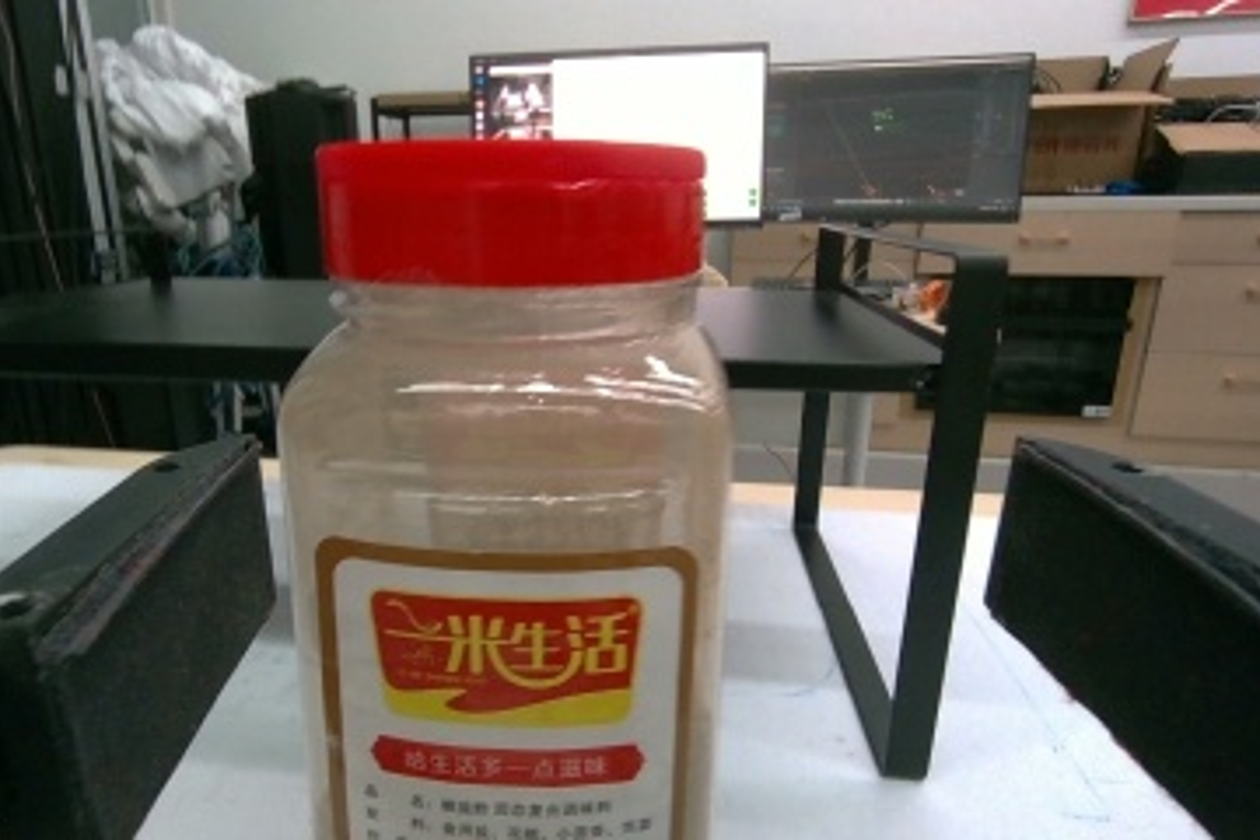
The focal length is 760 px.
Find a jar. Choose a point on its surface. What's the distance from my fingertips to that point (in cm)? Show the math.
Where the fingertips would meet: at (615, 463), depth ~ 11.2 cm
Jar: at (505, 526), depth ~ 10.3 cm
Forward = object depth - fingertip depth = 10.3 - 11.2 = -0.9 cm
Right of the fingertips ~ -1.6 cm
Down from the fingertips ~ 0.8 cm
Straight-line distance = sqrt(forward**2 + right**2 + down**2) = sqrt((-0.9)**2 + (-1.6)**2 + 0.8**2) = 2.0 cm
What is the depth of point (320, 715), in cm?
11.8
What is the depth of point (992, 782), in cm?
26.2
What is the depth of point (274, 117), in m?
2.338
